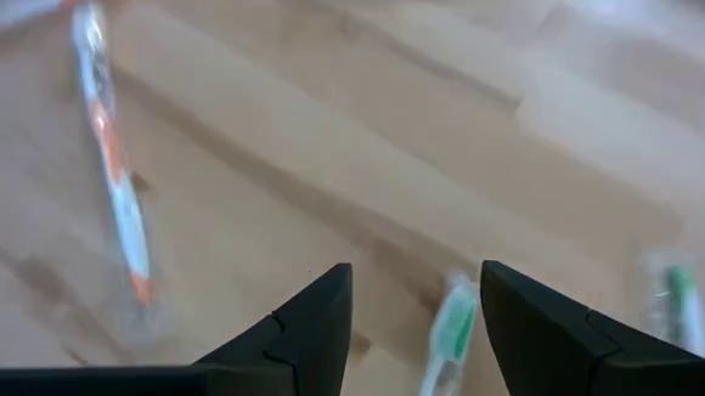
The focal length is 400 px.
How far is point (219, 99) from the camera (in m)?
0.224
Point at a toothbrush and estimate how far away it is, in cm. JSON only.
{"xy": [455, 320], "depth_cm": 17.7}
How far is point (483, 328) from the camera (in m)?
0.184
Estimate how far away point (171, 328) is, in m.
0.192
